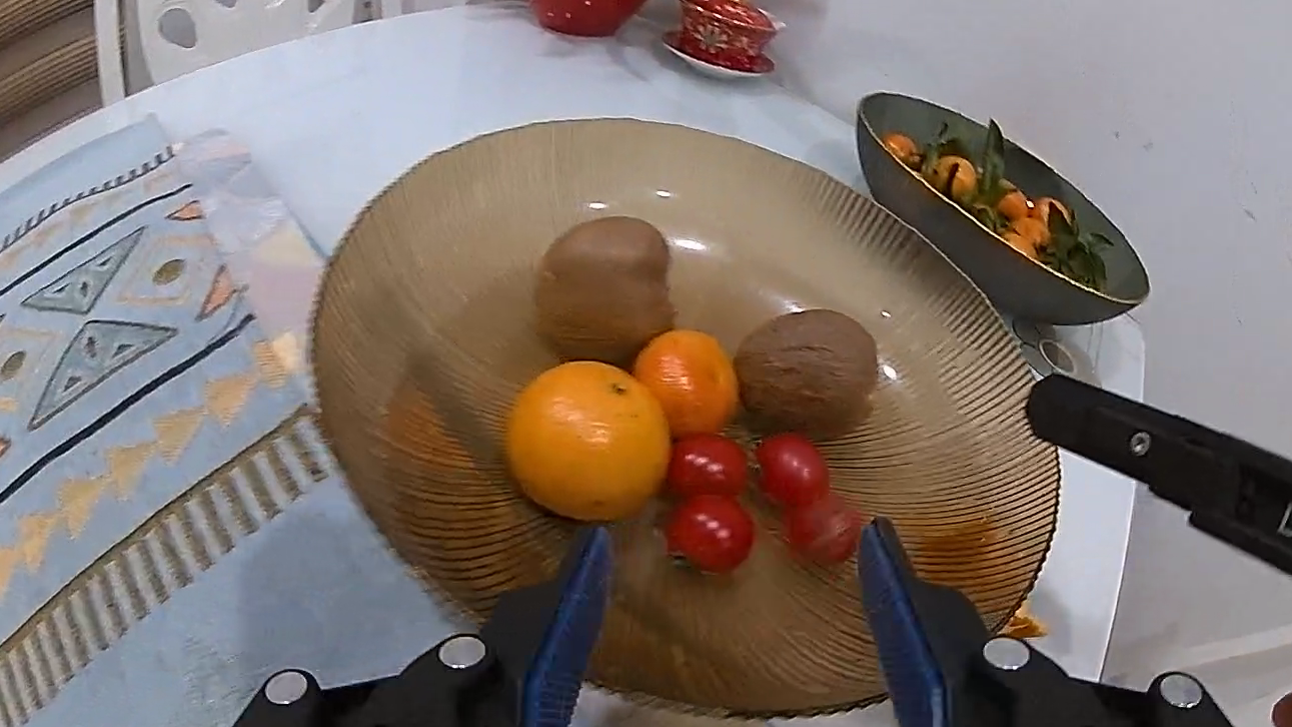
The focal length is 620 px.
**what depth is the tomato located at 708,530 at
Tell me briefly.**
20.1 centimetres or so.

**Would you say the tomato located at 708,530 is wider than 1 centimetre?**
Yep.

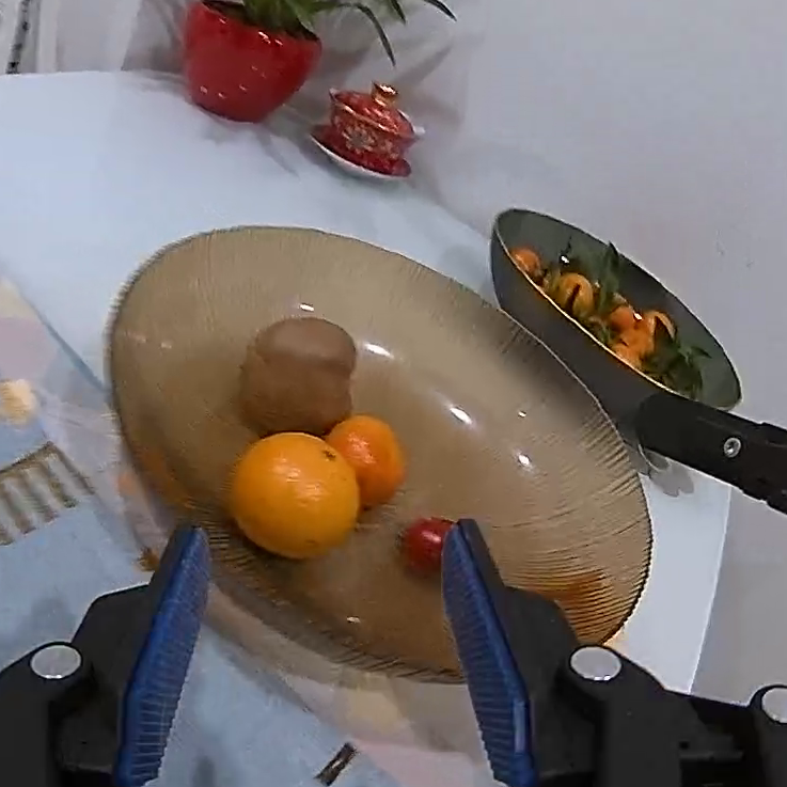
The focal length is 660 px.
**what depth is the orange located at 295,485 at
Tell me briefly.**
26.3 centimetres or so.

**Would you say the orange located at 295,485 is wider than 2.7 centimetres?**
Yep.

